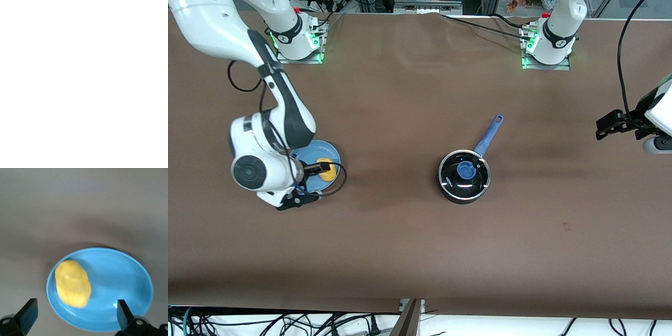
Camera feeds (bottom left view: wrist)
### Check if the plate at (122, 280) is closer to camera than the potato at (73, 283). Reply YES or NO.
NO

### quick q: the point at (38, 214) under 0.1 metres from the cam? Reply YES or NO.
NO

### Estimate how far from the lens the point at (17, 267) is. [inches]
10.9 inches

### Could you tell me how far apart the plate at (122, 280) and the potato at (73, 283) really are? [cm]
9.8 centimetres

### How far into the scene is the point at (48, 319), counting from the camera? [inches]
13.1 inches

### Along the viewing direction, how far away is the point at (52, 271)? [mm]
240 millimetres

